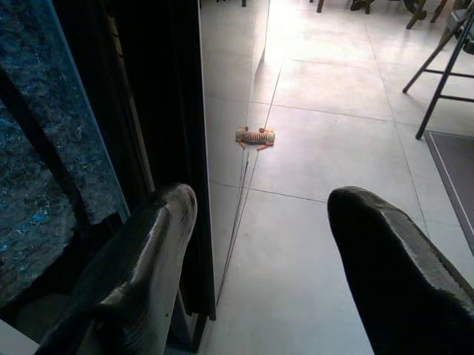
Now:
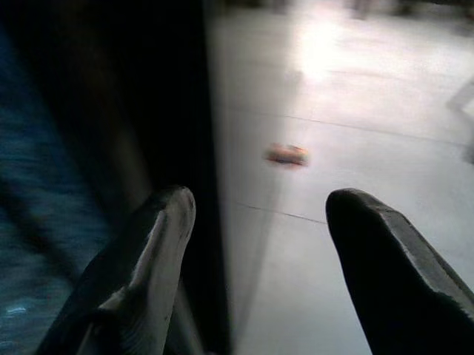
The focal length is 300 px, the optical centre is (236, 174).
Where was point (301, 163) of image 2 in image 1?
[269, 143]
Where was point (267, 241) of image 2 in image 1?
[241, 215]
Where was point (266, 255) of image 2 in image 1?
[241, 227]
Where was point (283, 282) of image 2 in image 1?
[257, 251]
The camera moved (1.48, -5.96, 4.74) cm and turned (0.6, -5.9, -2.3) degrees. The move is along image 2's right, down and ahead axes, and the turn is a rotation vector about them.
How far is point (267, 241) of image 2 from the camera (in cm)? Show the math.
Same point in image 1: (241, 215)
Lens distortion: small
Without the rotation = (241, 215) rotated by (-0.6, 5.9, 2.3) degrees = (270, 219)
Parallax in y = 219 − 241 = -22 px
Pixels from centre = 219 − 174 = 45 px
Depth = (focal length × move down − pixels from centre × move ahead) ÷ parallax = (300 × (-5.96) − 45 × 4.74) ÷ (-22) = (-1788 − 213.3) ÷ (-22) = -2001.3 ÷ (-22) = 91.0 cm
